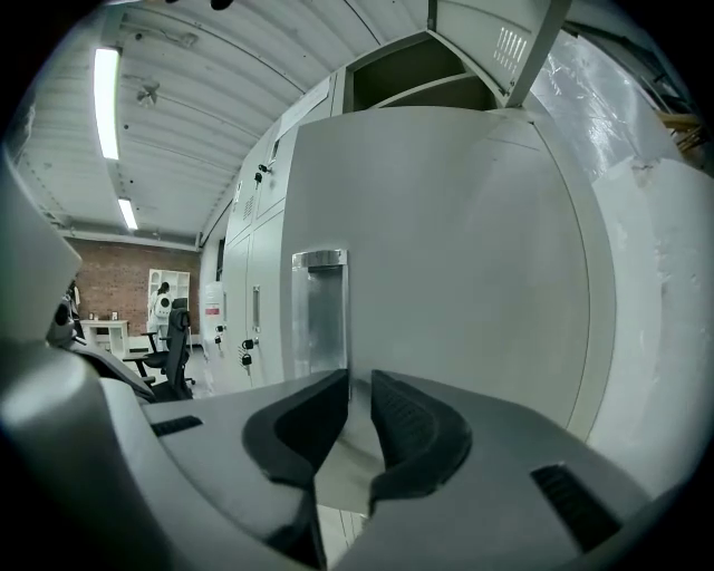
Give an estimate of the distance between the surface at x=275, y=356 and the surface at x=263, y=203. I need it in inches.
Approximately 14.4 in.
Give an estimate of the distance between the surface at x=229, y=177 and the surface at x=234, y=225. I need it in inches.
Approximately 90.3 in.
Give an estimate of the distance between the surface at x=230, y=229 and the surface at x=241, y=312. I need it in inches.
Approximately 14.5 in.
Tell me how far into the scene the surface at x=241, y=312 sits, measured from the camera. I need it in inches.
Close to 16.1 in.
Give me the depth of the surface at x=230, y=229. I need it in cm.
The surface at x=230, y=229 sits about 54.3 cm away.
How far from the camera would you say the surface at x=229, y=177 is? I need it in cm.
178.1 cm.
